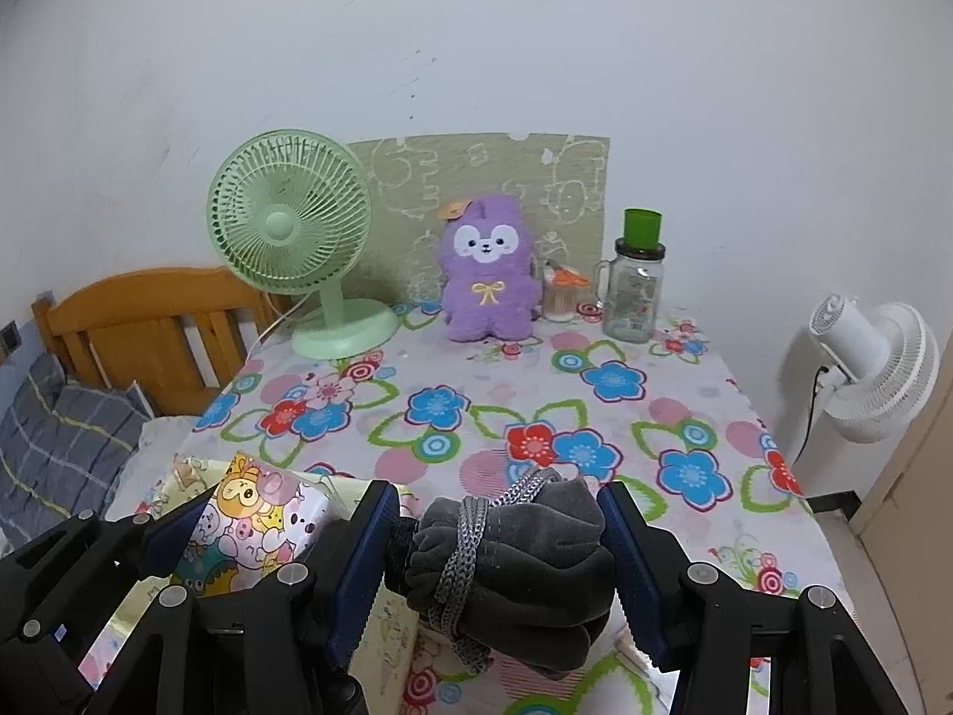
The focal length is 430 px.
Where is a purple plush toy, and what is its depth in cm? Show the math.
Pixel: (490, 293)
Edge pixels: (444, 272), (531, 264)
Span in the image = √((531 - 444)² + (272 - 264)²) = 87 px
Real span ≈ 12.6 cm
Depth = focal length · real span / span in the image = 430 · 12.6 / 87 = 62.3 cm
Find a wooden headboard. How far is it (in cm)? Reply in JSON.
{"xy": [141, 340], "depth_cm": 74.4}
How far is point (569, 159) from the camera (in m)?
0.59
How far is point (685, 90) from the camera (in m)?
0.51
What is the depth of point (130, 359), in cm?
77.2
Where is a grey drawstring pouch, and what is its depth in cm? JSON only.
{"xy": [532, 593], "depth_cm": 9.3}
